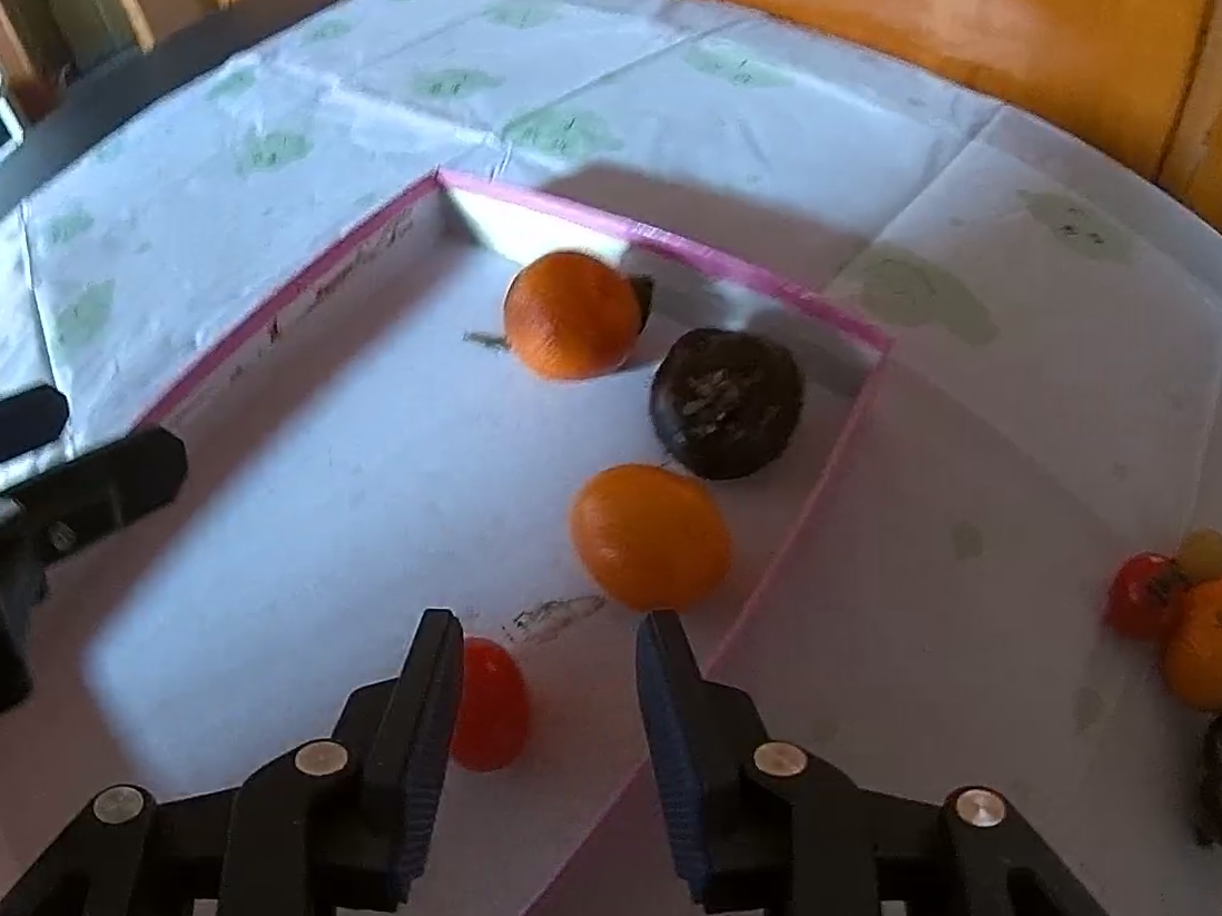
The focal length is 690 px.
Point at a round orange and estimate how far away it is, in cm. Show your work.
Position in the image: (647, 531)
Edge pixels: (615, 466), (685, 607)
Size in pixels = √((685 − 615)² + (607 − 466)²) = 157 px
Physical size ≈ 3.7 cm
Distance from the camera = focal length × physical size / size in pixels = 690 × 3.7 / 157 = 16.3 cm
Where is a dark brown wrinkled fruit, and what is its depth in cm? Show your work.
Position in the image: (727, 395)
Edge pixels: (650, 396), (801, 414)
Size in pixels = √((801 − 650)² + (414 − 396)²) = 152 px
Physical size ≈ 4.2 cm
Distance from the camera = focal length × physical size / size in pixels = 690 × 4.2 / 152 = 19.1 cm
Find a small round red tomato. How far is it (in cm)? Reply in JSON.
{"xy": [492, 727], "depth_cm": 14.1}
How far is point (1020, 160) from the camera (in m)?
0.267
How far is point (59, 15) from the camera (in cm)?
240.5
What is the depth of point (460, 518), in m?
0.195
